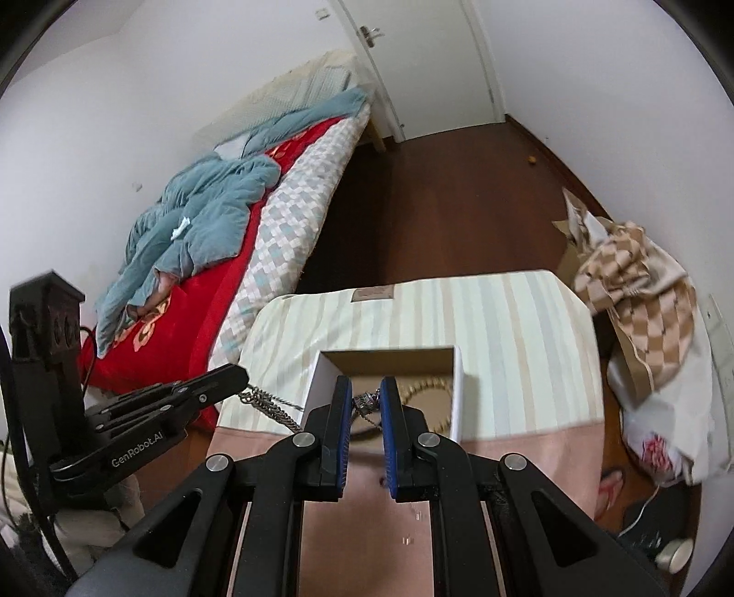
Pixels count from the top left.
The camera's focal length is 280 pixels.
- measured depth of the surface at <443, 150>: 5.4ft
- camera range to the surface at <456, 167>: 4.8ft
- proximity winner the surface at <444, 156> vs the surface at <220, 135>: the surface at <444, 156>
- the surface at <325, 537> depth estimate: 0.9ft
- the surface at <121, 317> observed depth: 2.7ft
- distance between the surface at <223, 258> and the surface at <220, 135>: 6.6ft
